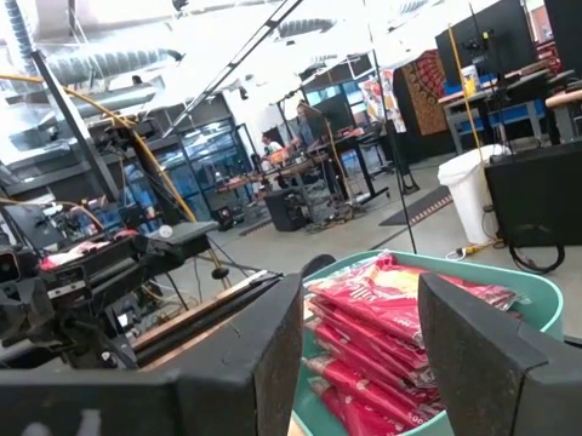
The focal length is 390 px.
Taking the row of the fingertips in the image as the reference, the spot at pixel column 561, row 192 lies above it.
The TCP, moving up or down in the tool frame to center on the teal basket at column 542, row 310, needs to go 98 mm down.
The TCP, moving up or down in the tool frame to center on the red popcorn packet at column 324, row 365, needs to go 204 mm down.
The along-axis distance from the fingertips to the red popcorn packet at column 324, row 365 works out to 202 mm.
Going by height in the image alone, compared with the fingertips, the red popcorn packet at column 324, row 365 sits lower.
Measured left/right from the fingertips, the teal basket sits 138 mm to the right.
